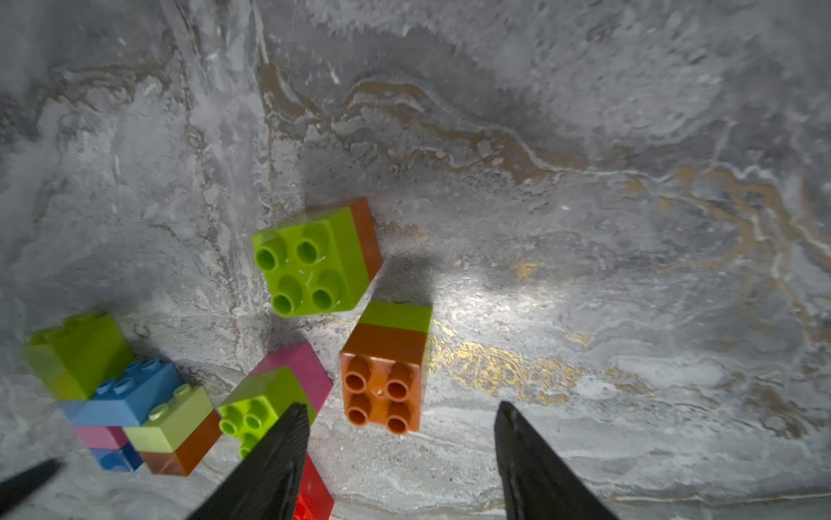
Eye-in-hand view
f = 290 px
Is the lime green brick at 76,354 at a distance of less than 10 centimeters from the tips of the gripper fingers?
no
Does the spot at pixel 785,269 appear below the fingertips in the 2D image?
no
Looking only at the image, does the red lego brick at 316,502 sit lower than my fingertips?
yes
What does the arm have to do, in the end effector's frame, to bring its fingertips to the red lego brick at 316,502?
left: 5.8 centimeters / down: 13.4 centimeters / forward: 4.0 centimeters
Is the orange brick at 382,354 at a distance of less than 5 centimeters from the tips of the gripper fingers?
yes
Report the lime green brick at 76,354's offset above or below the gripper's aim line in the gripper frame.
down: 3.9 centimeters
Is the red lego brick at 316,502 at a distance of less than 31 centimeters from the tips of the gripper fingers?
yes
